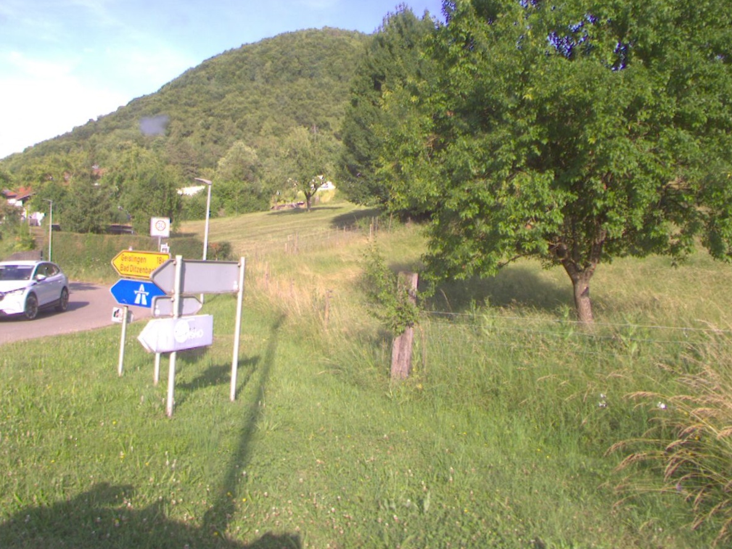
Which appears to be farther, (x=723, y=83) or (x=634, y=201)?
(x=634, y=201)

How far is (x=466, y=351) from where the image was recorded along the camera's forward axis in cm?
907

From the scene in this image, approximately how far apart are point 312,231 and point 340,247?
9653 mm

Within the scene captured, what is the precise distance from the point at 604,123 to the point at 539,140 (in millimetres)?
1154

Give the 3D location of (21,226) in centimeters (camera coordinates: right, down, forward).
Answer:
(-3093, -412, 5132)

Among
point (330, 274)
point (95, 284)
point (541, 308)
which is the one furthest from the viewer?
point (95, 284)

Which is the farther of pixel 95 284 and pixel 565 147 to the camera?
pixel 95 284

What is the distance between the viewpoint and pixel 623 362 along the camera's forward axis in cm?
781

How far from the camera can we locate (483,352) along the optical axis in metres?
9.03

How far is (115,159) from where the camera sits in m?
61.3

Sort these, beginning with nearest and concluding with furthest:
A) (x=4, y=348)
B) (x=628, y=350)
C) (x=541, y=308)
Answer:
1. (x=628, y=350)
2. (x=4, y=348)
3. (x=541, y=308)

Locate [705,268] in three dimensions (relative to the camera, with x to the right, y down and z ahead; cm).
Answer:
(857, -17, 1647)

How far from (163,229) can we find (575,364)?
2506 centimetres

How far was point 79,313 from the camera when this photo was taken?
17746 millimetres

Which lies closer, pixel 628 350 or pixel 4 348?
pixel 628 350

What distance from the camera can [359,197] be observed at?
3586 centimetres

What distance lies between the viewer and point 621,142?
9.07m

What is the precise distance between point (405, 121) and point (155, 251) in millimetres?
20720

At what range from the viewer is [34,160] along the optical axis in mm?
58066

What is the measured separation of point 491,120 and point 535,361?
16.4 feet

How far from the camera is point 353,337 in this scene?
34.0 ft

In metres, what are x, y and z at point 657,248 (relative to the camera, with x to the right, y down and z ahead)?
(5.31, -0.49, 11.79)

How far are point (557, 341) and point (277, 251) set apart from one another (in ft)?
75.2
